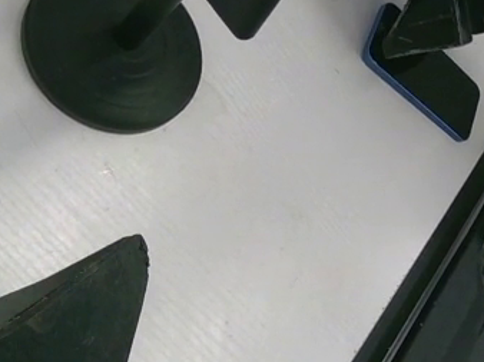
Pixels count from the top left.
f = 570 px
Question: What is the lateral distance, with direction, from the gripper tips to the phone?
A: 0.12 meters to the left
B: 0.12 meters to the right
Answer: B

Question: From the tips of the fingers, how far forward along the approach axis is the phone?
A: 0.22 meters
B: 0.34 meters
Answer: B

